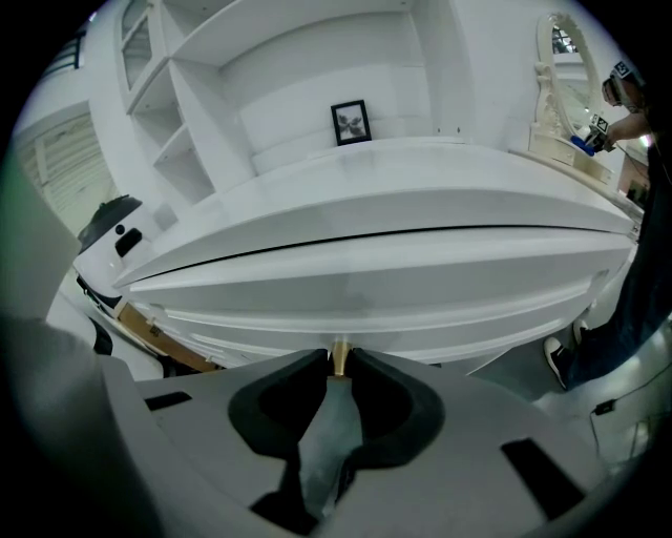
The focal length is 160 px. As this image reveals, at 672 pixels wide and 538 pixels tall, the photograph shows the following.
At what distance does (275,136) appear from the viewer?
0.482m

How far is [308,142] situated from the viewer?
48.3 centimetres

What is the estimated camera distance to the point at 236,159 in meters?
0.459

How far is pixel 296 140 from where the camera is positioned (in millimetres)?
483

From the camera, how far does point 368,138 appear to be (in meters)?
0.433

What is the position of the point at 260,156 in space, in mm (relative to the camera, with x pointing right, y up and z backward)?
(-313, 463, -525)

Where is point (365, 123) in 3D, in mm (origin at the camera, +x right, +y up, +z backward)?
(90, 489, -414)

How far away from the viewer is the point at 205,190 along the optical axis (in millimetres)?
579

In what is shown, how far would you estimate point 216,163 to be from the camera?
1.243 feet

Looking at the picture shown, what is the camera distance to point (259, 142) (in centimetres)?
49.8

